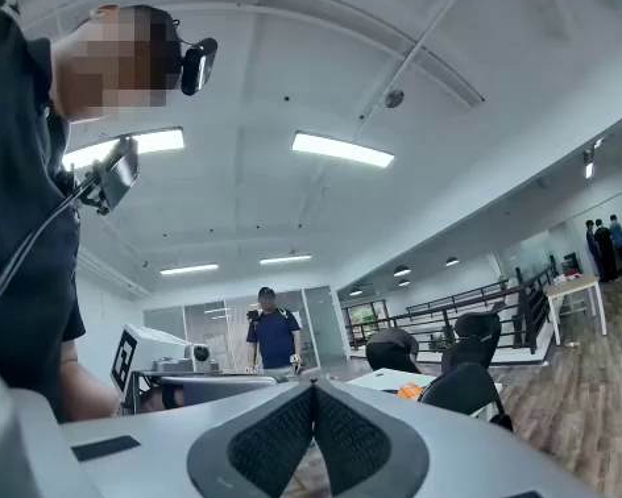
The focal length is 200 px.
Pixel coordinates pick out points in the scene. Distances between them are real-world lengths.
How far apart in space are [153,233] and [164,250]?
68.1 cm

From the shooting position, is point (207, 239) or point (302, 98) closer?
point (302, 98)

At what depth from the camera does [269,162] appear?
300.2cm

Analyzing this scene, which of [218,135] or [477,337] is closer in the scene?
[477,337]

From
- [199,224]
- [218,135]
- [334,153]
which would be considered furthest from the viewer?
[199,224]

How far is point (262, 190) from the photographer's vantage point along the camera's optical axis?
3523 millimetres

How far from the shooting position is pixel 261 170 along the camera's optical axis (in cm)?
310.4

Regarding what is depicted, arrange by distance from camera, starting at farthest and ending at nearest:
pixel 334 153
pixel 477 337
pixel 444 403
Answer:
pixel 334 153 > pixel 477 337 > pixel 444 403

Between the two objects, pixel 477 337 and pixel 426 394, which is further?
pixel 477 337

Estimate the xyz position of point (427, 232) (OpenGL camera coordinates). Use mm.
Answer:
(1944, 320, -3069)

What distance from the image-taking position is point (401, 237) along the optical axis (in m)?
3.631

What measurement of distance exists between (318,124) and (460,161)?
2.084 m

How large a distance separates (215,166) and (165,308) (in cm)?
373.2

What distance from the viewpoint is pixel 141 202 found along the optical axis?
2858 mm

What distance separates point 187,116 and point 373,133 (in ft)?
8.088

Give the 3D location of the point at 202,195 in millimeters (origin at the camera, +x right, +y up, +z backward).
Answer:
(-1876, 968, -3227)

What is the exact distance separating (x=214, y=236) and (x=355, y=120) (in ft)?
12.100

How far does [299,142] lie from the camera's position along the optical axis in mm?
1779

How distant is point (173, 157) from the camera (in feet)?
7.871

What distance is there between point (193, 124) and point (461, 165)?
3598 millimetres

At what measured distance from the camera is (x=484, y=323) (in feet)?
2.437

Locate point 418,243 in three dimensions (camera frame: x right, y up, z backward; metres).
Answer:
(1.873, 0.143, -3.242)

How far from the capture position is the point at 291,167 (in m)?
3.193
